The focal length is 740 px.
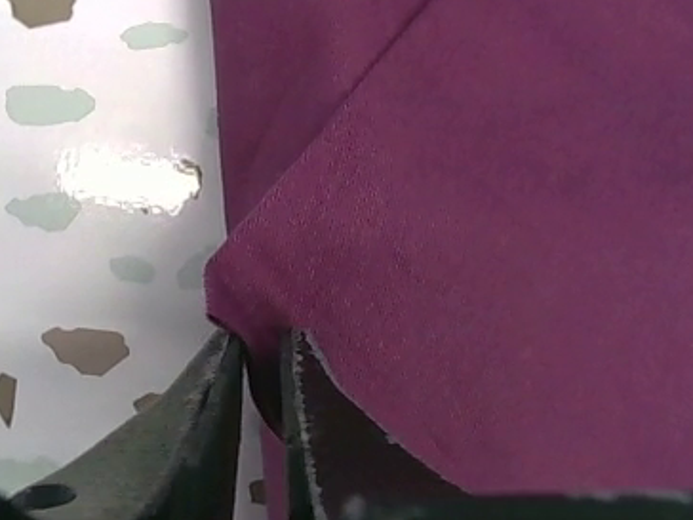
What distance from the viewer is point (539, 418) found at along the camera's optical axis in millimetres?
208

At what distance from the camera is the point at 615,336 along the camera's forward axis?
21.5cm

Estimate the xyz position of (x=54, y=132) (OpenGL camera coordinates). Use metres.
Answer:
(-0.072, 0.031, -0.178)

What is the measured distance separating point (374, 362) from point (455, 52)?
8.5cm

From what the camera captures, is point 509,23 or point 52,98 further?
point 509,23

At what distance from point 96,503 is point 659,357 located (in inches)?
7.41

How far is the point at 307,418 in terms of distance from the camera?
3.86 inches

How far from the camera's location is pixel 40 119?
176mm

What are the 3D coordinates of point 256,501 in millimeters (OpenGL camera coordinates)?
(-24, -65, -201)

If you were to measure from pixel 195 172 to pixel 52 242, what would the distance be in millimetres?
40

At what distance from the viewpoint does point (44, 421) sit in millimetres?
179

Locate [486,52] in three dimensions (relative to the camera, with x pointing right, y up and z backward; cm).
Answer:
(3.8, 5.7, -20.1)

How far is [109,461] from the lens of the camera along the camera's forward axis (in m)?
0.084

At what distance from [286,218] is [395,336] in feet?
0.138

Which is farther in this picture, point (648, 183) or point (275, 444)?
point (648, 183)

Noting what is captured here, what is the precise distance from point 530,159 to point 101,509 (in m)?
0.164

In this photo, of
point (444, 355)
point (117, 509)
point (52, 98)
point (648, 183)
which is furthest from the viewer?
point (648, 183)

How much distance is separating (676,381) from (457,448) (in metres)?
0.071

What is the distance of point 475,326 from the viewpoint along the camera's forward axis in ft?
0.658

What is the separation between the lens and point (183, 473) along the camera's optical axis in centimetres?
8.1

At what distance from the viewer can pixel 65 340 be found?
0.180 metres

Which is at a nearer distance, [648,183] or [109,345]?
[109,345]

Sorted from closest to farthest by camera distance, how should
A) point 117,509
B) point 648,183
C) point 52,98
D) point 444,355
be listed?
point 117,509 < point 52,98 < point 444,355 < point 648,183
